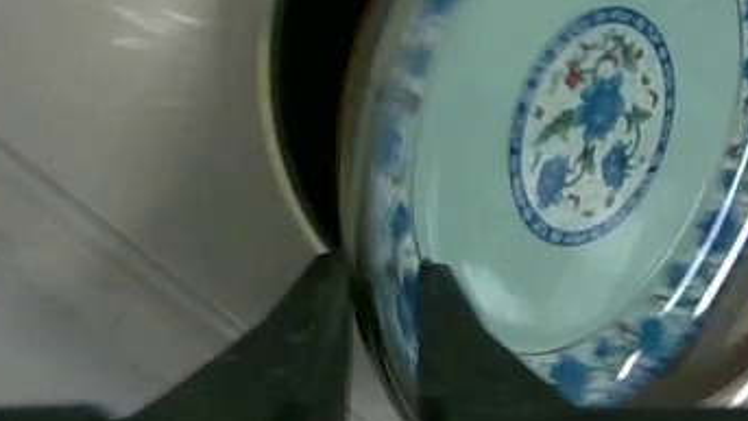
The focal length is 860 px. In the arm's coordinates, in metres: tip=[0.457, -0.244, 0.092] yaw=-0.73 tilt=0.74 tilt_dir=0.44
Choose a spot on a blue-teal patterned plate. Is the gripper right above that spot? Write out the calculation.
Blue-teal patterned plate: at (576, 127)
Going straight down, the gripper lands at: (367, 254)
Gap right in the image ~ 0.055 m
Gap up in the image ~ 0.018 m
Image right, in the arm's axes = (cos(yaw), sin(yaw)) = (cos(-0.73), sin(-0.73)) = (0.745, -0.667)
Image up, in the arm's axes = (-sin(yaw), cos(yaw)) = (0.667, 0.745)
Move = gap right * image right + gap up * image up = 0.055 * (0.745, -0.667) + 0.018 * (0.667, 0.745) = (0.053, -0.023) m
Target = tip + move = (0.457, -0.244) + (0.053, -0.023) = (0.510, -0.267) m
Distance to move = sqrt(0.053**2 + (-0.023)**2) = 0.058 m
Lined up (within 0.02 m)? 0.058 >= 0.02, so no
